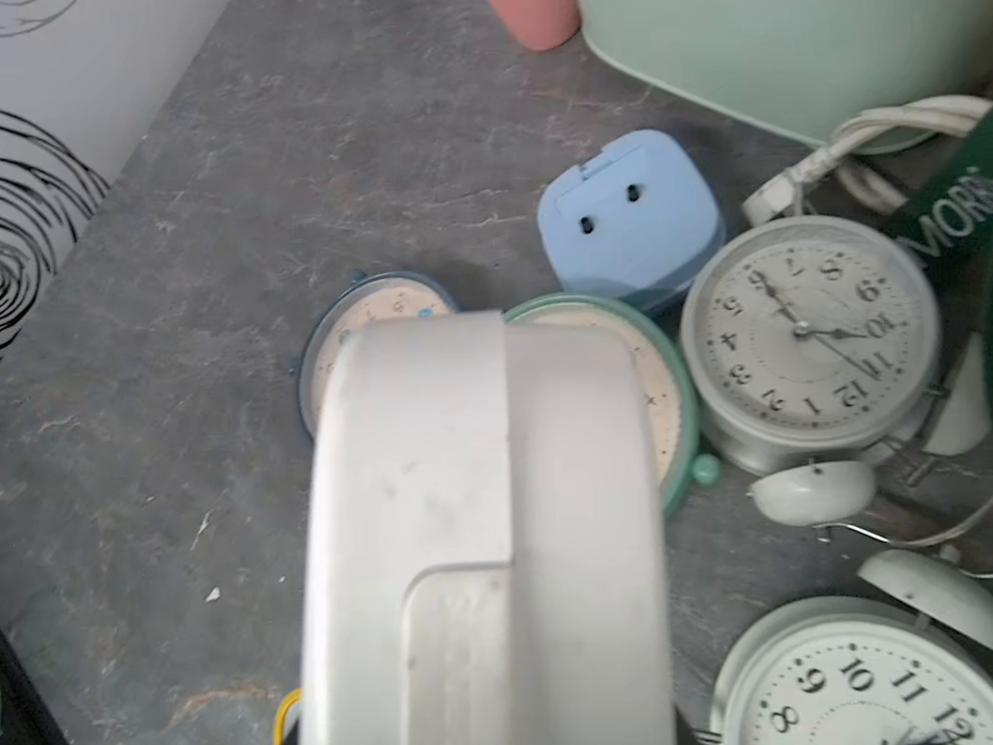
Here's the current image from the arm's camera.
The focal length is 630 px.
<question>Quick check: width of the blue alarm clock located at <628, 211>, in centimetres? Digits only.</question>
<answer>9.0</answer>
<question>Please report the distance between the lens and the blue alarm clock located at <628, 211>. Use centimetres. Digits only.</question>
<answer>34.5</answer>
